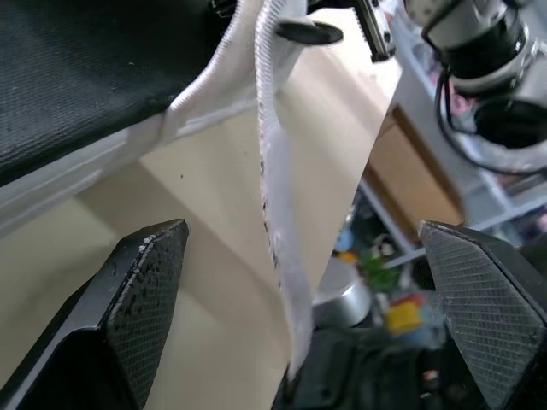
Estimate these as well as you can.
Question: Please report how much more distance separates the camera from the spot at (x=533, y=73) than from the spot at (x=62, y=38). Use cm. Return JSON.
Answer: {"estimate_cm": 18.5}

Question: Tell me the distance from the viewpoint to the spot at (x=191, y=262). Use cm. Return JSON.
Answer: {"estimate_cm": 10.2}

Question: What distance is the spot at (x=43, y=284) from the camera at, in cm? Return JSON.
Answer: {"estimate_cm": 7.2}

